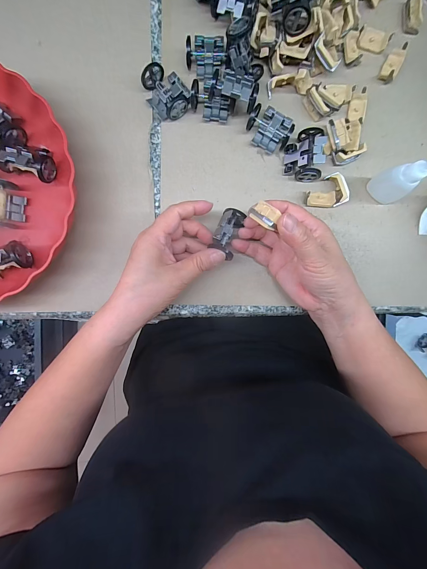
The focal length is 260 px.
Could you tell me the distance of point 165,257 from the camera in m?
0.238

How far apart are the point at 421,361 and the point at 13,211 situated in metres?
0.773

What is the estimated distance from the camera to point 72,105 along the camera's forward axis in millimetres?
294

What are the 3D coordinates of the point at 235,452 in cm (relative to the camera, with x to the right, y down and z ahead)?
(1.5, 11.9, 18.3)

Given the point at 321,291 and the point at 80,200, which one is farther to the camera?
the point at 80,200

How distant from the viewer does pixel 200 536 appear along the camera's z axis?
14.5 centimetres

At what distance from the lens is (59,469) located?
246 mm

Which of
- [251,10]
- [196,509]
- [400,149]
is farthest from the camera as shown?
[400,149]

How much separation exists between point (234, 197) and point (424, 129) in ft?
0.773

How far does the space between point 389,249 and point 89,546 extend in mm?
365

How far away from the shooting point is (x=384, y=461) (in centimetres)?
16.8

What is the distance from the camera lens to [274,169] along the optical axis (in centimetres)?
30.0

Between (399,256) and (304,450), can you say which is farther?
(399,256)

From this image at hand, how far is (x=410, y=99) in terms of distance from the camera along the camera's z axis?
0.993ft

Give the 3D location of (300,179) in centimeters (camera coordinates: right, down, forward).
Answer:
(9.8, -11.9, 29.2)

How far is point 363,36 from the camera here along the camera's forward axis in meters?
0.293

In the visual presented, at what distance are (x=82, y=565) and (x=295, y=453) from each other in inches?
5.39

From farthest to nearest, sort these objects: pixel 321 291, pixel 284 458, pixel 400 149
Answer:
1. pixel 400 149
2. pixel 321 291
3. pixel 284 458

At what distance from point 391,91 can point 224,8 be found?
0.209 meters

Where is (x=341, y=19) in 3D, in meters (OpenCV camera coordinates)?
(0.141, -0.291, 0.284)

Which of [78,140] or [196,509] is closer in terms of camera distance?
[196,509]

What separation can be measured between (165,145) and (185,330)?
26.6 centimetres

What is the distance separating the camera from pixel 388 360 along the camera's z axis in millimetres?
267
